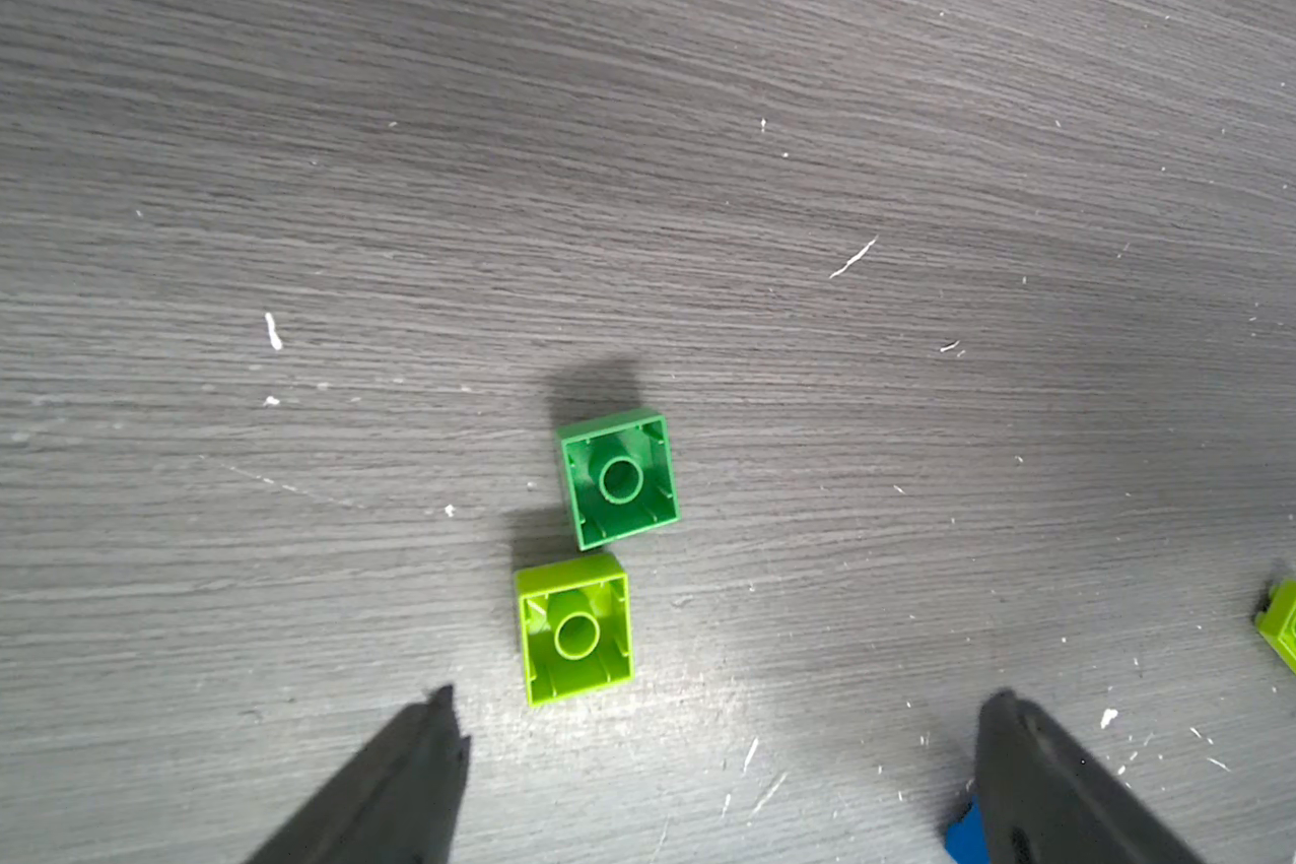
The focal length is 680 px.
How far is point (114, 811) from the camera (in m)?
0.18
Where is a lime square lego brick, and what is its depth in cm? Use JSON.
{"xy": [576, 624], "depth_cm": 20.8}
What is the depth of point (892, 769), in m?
0.27
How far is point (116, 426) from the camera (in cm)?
17.6
